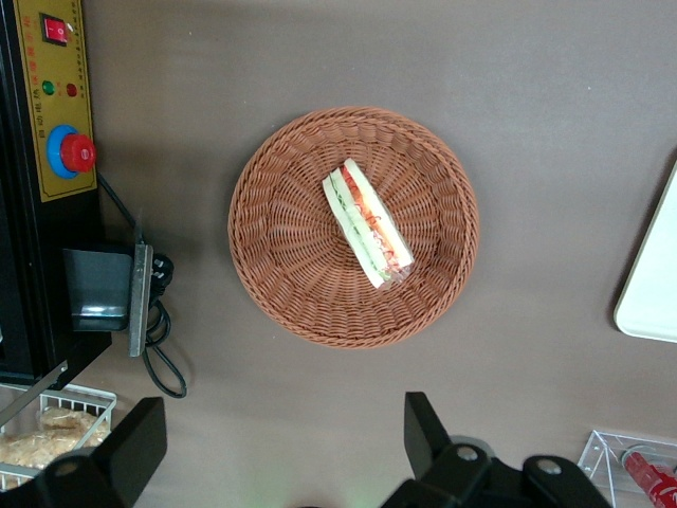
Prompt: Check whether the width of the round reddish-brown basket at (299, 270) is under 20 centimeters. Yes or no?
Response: no

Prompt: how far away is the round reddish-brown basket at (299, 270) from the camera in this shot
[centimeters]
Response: 54.5 centimeters, roughly.

